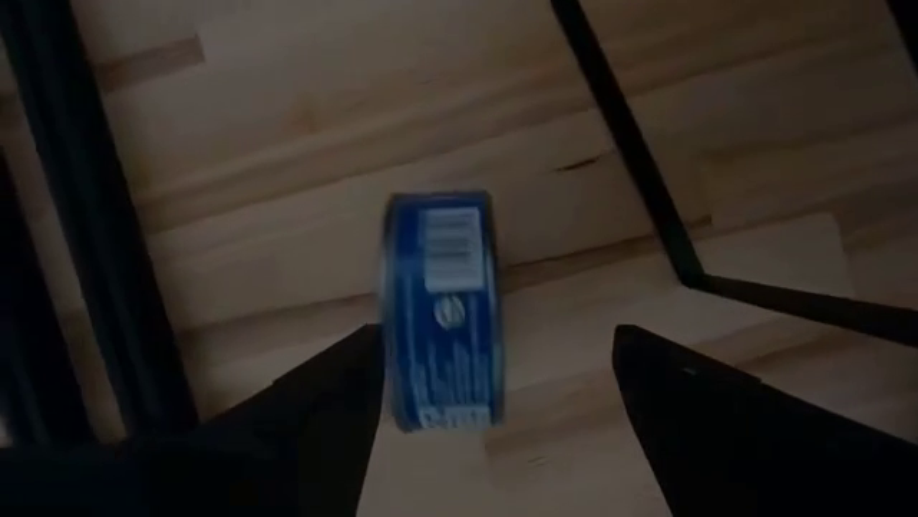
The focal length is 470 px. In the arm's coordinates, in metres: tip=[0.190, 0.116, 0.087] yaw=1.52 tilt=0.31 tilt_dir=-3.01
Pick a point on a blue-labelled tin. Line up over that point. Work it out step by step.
Blue-labelled tin: pixel (441, 302)
Spot straight below the gripper: (503, 333)
Error right in the picture ≈ -0.015 m
Error up in the picture ≈ 0.008 m
Picture right, in the arm's axes = (cos(yaw), sin(yaw)) = (cos(1.52), sin(1.52)) = (0.051, 0.999)
Picture up, in the arm's axes = (-sin(yaw), cos(yaw)) = (-0.999, 0.051)
Move = error right × picture right + error up × picture up = -0.015 × (0.051, 0.999) + 0.008 × (-0.999, 0.051) = (-0.009, -0.015) m
New position = tip + move = (0.190, 0.116) + (-0.009, -0.015) = (0.181, 0.101) m
Length of the move = √((-0.009)² + (-0.015)²) = 0.017 m
Lined up before moving (within 0.02 m)? 0.017 < 0.02, so yes
